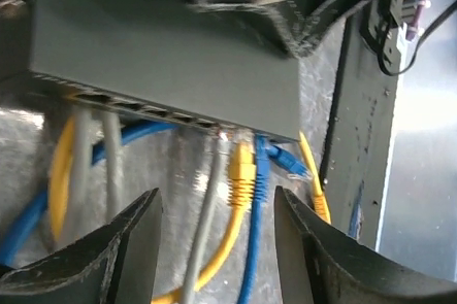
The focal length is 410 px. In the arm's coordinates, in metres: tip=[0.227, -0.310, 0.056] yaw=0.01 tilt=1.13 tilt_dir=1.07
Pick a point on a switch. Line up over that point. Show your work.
Switch: pixel (155, 42)
Going straight down, the gripper lands at: (135, 190)
Gap right in the image ~ -0.019 m (measured parallel to the ground, though from here the point appears right of the landing spot)
Gap up in the image ~ 0.056 m
Image right, in the arm's axes = (cos(yaw), sin(yaw)) = (cos(0.01), sin(0.01)) = (1.000, 0.010)
Image up, in the arm's axes = (-sin(yaw), cos(yaw)) = (-0.010, 1.000)
Move = gap right * image right + gap up * image up = -0.019 * (1.000, 0.010) + 0.056 * (-0.010, 1.000) = (-0.020, 0.056) m
Goal = tip + move = (0.227, -0.310) + (-0.020, 0.056) = (0.207, -0.254) m
Distance to move = sqrt((-0.020)**2 + 0.056**2) = 0.059 m
Lined up before moving (within 0.02 m)? 0.059 >= 0.02, so no
